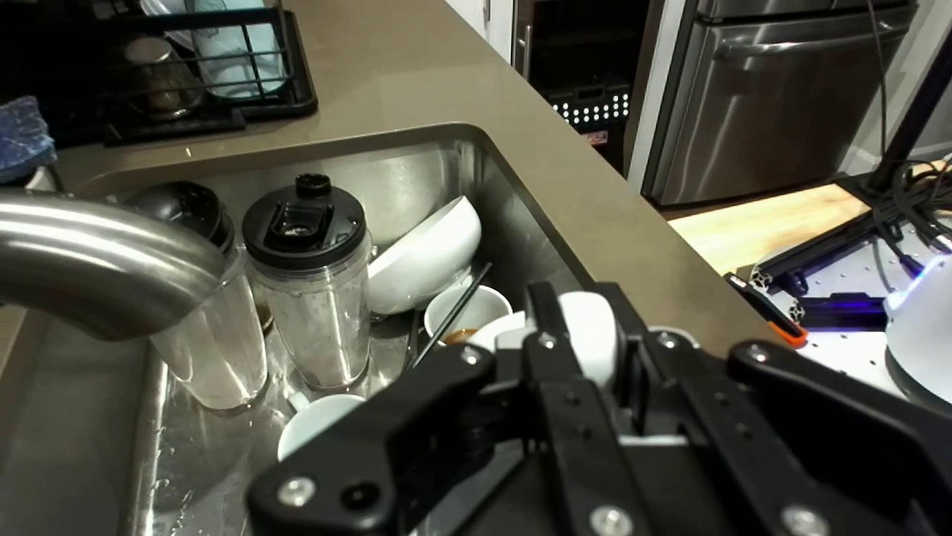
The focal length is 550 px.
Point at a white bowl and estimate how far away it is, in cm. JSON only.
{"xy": [414, 269], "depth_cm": 54.8}
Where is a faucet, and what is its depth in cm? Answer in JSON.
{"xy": [104, 266], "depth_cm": 17.1}
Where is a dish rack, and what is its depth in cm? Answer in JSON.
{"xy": [68, 68], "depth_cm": 53.1}
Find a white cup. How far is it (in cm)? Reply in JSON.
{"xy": [306, 419], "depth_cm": 46.1}
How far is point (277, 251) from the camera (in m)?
0.414
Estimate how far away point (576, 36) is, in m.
1.880
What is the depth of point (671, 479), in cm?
8.8
